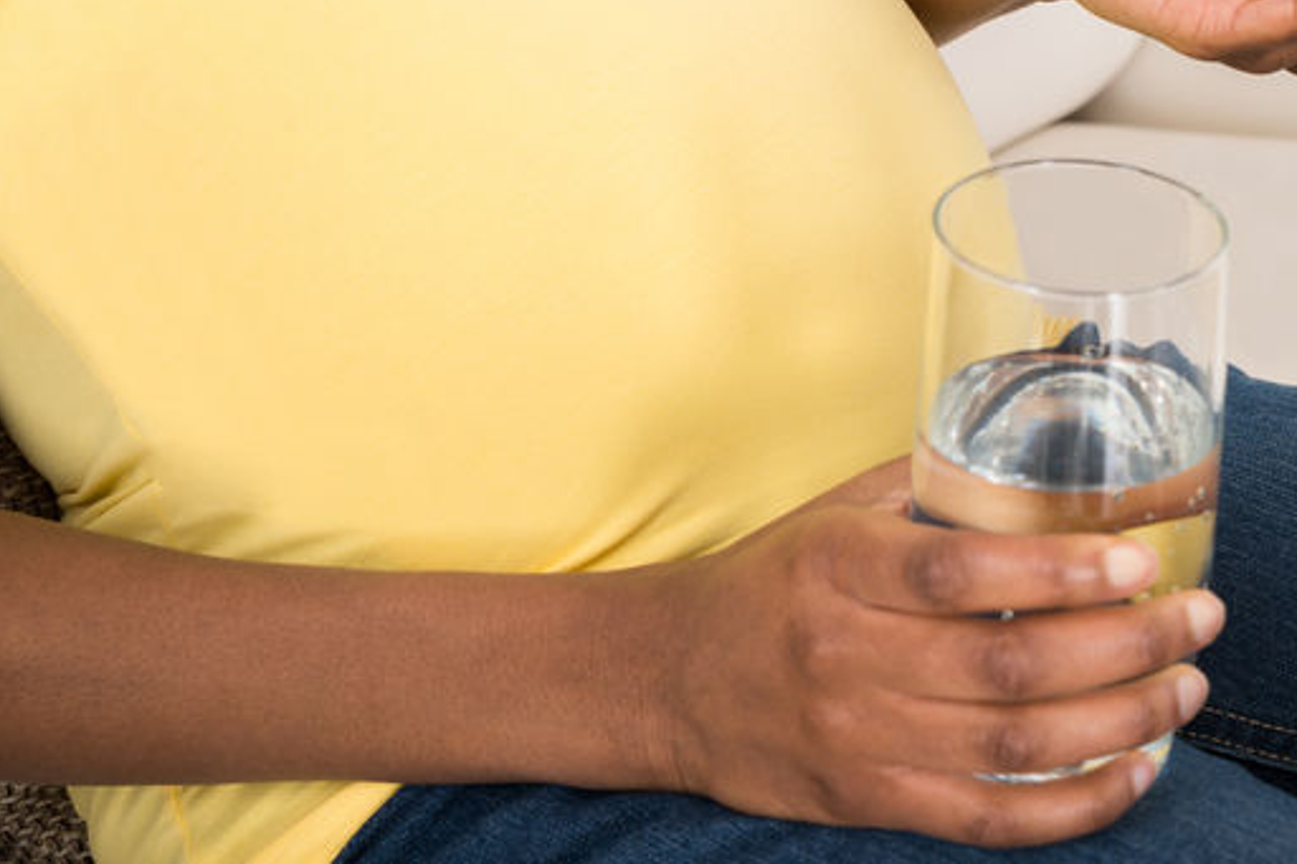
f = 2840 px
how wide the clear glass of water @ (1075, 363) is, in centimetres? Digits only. 7.1
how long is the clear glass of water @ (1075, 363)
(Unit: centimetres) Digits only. 14.3
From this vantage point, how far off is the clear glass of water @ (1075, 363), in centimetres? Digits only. 66.2
